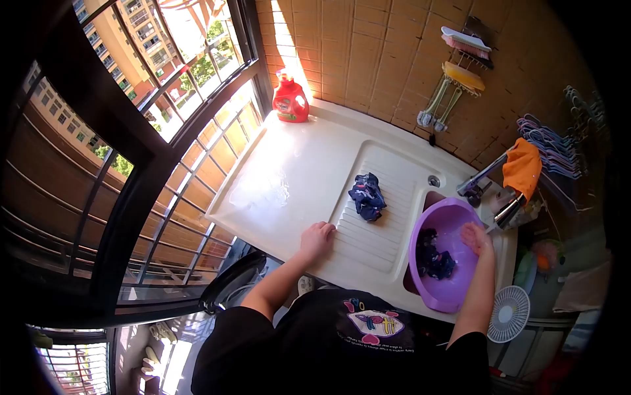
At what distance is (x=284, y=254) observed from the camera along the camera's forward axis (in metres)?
0.609

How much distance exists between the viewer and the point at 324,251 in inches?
22.71

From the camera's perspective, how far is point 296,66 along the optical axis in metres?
0.649

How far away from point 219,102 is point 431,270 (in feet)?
3.377

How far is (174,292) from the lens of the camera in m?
1.260

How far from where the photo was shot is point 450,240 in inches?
28.83

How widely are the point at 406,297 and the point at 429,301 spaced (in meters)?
0.098

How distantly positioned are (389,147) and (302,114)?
37.2cm

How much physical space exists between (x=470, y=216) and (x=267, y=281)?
760 mm

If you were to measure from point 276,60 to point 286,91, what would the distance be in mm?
176

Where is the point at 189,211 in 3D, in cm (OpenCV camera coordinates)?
(-108.2, 8.0, 156.8)

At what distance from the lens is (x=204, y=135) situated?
130.1 centimetres

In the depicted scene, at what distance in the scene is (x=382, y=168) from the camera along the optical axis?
72.4 centimetres

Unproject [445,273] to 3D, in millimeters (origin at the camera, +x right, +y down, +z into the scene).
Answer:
(563, 299, 678)

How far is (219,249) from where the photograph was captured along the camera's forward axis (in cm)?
182.7

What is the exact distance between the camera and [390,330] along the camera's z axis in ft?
0.871

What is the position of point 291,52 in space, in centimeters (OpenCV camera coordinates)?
(-7.5, -55.1, 59.3)
